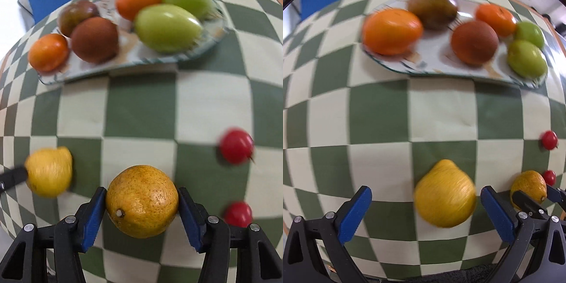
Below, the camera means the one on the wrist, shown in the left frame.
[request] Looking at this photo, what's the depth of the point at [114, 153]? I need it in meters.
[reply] Looks like 0.161m.
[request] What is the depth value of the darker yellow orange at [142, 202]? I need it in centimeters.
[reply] That's 8.0cm.
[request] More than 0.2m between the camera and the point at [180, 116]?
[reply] Nope
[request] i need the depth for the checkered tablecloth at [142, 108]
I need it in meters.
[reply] It's about 0.154m away.
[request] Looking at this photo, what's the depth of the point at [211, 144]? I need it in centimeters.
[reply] Maybe 13.3cm.
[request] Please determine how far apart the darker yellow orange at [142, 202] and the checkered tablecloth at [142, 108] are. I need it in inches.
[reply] It's about 4.0in.
